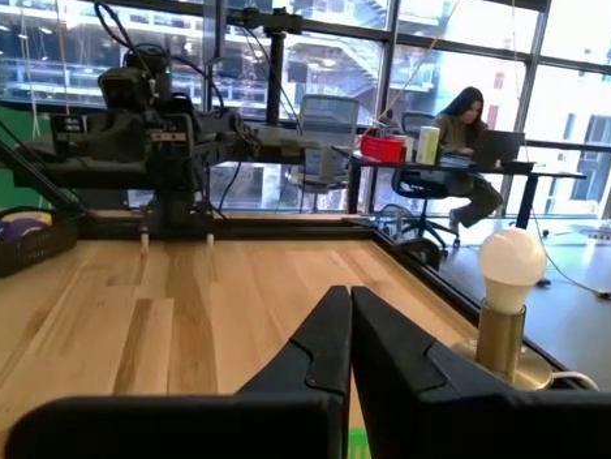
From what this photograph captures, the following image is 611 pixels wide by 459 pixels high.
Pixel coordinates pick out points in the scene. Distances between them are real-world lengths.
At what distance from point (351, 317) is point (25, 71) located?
3873mm

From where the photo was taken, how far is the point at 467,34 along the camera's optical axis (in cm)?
376.6

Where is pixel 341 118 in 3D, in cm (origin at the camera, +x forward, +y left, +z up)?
(321.0, -28.0, 84.8)

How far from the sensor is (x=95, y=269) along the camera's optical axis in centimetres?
59.9

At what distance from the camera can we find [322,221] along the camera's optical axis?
871 mm

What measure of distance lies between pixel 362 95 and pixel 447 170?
139.9 centimetres

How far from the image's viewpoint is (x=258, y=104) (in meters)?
3.395

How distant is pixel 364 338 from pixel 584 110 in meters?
5.347

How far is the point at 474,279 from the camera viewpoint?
118.15 inches

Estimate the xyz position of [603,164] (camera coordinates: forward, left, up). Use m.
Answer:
(4.664, -3.376, 0.731)

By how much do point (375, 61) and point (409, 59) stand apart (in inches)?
13.00

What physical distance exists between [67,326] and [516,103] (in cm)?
451.0

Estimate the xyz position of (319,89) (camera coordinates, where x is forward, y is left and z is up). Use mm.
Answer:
(3574, -124, 1187)

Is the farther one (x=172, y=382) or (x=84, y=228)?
(x=84, y=228)

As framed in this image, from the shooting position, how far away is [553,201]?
4.635 m

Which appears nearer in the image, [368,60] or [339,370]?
[339,370]

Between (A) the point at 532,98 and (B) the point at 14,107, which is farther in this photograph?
(A) the point at 532,98

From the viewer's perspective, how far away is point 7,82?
3.126m

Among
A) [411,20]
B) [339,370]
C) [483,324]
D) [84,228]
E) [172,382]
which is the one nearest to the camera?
[339,370]

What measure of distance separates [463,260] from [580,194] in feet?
7.722

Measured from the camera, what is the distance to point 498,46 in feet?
12.720

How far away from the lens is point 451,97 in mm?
3890

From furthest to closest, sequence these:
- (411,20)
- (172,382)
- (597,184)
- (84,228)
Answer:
(597,184), (411,20), (84,228), (172,382)
